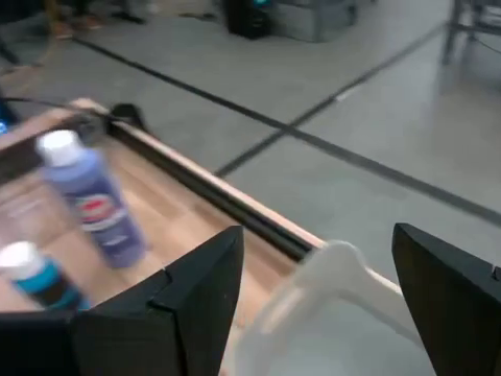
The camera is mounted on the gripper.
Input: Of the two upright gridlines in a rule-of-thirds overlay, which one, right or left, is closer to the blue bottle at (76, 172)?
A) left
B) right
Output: A)
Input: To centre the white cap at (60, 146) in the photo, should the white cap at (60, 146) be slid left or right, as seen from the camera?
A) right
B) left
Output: A)
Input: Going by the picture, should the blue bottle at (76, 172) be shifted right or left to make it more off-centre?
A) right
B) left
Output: B)
